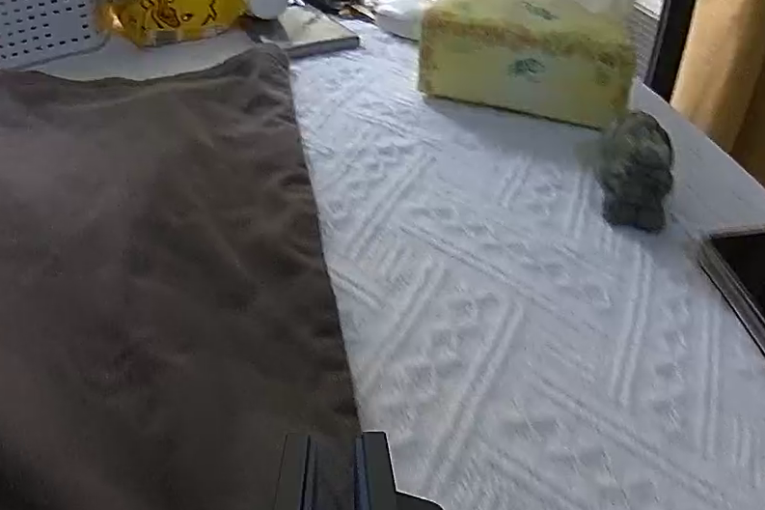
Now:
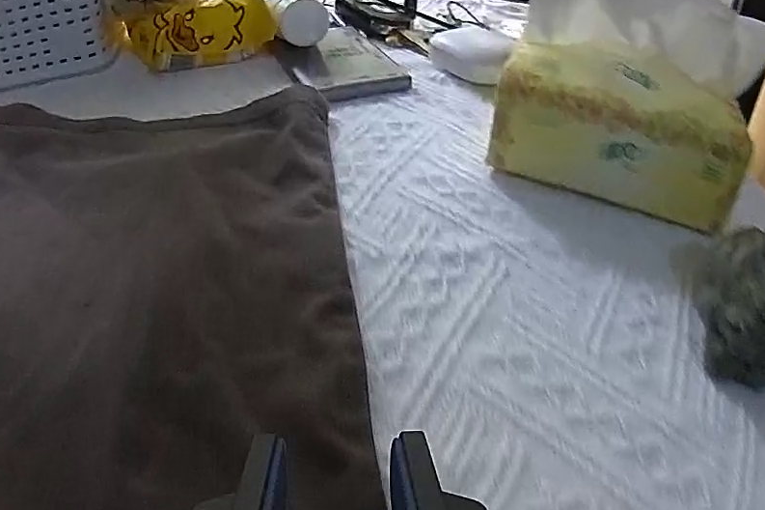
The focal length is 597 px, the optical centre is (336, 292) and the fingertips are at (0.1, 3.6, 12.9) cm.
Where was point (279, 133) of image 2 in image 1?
[248, 78]
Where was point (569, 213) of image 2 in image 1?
[488, 121]
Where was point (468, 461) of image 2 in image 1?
[399, 272]
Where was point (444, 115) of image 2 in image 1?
[386, 62]
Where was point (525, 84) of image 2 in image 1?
[442, 20]
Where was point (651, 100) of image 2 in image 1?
[548, 26]
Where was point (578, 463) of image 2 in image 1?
[490, 272]
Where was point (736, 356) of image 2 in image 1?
[625, 201]
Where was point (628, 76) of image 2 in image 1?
[531, 12]
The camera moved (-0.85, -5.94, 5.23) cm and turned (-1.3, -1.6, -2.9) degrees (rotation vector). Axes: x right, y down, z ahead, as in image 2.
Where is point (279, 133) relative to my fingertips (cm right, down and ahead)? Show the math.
Match in image 1: (248, 78)
Lens distortion: too large to triangulate
Depth by eye ≈ 27.7 cm
Right of the camera ≈ -2.7 cm
Down from the camera ≈ -7.6 cm
From the fingertips = (right, down, depth) - fingertips = (-2.7, -7.6, 27.7) - (0.1, 3.6, 12.9) = (-2.8, -11.2, 14.8) cm
Between the fingers? no
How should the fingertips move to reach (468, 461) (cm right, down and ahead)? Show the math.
Match in image 1: (399, 272)
Lens distortion: small
Without the rotation = (399, 272) rotated by (1.3, 1.6, 2.9) degrees = (417, 262)
Parallax in y = 262 - 461 = -199 px
Pixels from centre = 262 - 292 = -30 px
Depth = (focal length * move down - pixels from centre * move ahead) / parallax = (597 * (-5.94) - (-30) * 5.23) / (-199) = (-3546.18 - (-156.9)) / (-199) = -3389.28 / (-199) = 17.0 cm
Right of the camera ≈ 3.9 cm
Down from the camera ≈ 5.0 cm
From the fingertips = (right, down, depth) - fingertips = (3.9, 5.0, 17.0) - (0.1, 3.6, 12.9) = (3.8, 1.4, 4.1) cm
Between the fingers? no
